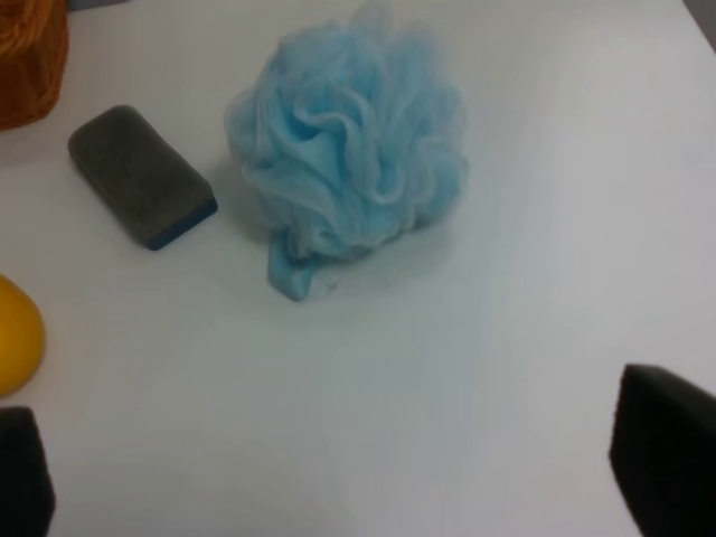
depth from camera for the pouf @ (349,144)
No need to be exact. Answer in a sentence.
In this image, the depth of the pouf @ (349,144) is roughly 279 mm.

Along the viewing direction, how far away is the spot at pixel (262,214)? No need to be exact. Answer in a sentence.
The estimated depth of the spot at pixel (262,214) from the camera is 342 mm.

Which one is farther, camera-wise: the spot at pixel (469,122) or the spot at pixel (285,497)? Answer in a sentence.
In this photo, of the spot at pixel (469,122) and the spot at pixel (285,497), the more distant one is the spot at pixel (469,122).

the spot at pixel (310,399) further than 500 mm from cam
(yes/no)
No.

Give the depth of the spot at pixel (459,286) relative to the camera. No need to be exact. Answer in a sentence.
From where the picture was taken, the spot at pixel (459,286) is about 342 mm away.

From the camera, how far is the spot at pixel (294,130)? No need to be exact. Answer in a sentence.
The spot at pixel (294,130) lies at roughly 290 mm from the camera.

